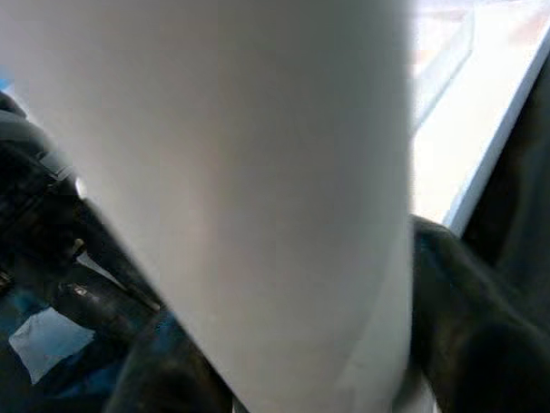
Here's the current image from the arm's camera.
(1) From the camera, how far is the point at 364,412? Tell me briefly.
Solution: Estimated at 0.062 m.
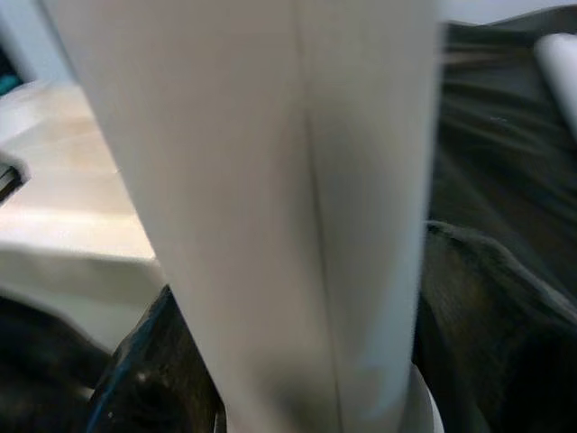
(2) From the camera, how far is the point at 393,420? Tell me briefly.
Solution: Estimated at 0.067 m.
